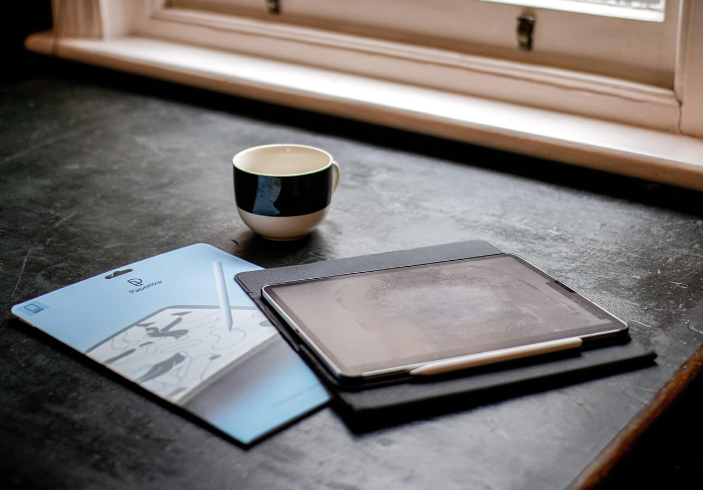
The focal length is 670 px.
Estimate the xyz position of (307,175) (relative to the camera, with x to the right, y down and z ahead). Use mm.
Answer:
(-49, -78, 747)

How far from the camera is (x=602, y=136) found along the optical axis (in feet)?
3.46

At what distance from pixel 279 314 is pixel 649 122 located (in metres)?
0.78

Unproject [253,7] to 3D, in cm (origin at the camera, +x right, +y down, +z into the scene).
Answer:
(-23, -55, 157)

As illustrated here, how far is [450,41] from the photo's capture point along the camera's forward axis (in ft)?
4.32

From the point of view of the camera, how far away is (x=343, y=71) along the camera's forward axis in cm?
141

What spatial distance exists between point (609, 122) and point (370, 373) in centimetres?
80

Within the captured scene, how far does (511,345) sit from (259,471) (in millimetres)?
230

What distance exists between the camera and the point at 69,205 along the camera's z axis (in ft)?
2.90

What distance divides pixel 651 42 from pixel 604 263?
53 cm

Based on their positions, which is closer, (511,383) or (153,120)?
(511,383)

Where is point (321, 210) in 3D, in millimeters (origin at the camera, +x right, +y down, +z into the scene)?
(-35, -39, 778)

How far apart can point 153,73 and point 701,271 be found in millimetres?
1135

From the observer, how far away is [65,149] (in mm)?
1082

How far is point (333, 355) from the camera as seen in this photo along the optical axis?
1.77 ft

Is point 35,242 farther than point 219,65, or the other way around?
point 219,65

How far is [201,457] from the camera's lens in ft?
1.52

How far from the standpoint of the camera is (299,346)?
1.86 ft

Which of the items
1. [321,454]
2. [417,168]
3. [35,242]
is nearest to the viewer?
[321,454]

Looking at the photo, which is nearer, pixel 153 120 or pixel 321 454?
pixel 321 454

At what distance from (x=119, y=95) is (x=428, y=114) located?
2.16 ft

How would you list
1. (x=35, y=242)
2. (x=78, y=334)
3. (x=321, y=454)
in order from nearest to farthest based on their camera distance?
(x=321, y=454) → (x=78, y=334) → (x=35, y=242)

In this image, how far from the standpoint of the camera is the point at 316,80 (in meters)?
1.35
